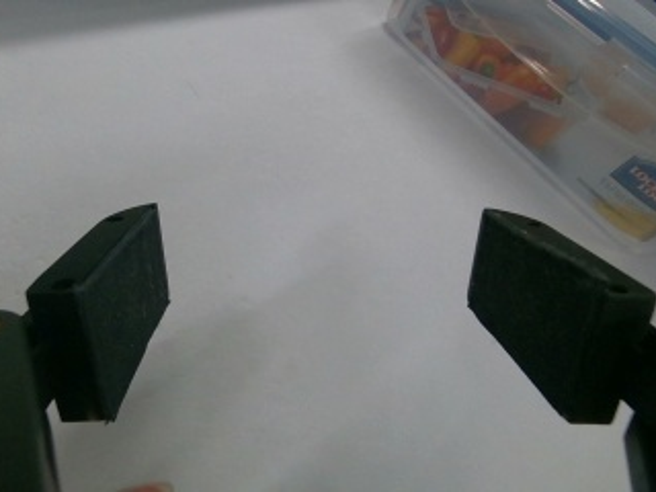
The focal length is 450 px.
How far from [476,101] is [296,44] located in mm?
103

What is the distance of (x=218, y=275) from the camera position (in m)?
0.144

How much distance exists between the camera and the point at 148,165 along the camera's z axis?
0.516ft

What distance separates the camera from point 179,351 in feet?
0.415

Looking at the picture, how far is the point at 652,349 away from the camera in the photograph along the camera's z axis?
0.255 ft

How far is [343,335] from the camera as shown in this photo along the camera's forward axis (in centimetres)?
14.9

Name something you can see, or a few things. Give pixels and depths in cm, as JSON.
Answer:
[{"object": "container", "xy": [572, 101], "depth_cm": 22.1}]

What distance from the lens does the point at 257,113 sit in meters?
0.191

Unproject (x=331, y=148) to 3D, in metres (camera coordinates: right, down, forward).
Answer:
(0.001, -0.042, 0.194)

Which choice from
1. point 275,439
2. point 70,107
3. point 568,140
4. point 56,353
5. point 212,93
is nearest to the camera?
point 56,353

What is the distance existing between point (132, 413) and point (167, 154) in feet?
0.305

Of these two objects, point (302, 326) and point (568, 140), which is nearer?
point (302, 326)

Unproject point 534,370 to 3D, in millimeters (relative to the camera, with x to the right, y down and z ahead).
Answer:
(41, 25, 93)

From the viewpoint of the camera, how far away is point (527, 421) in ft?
0.511

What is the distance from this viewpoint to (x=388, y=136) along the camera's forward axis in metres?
0.212

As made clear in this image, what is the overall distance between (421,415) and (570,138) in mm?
163

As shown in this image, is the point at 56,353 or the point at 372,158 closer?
the point at 56,353

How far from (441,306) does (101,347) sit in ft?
0.416
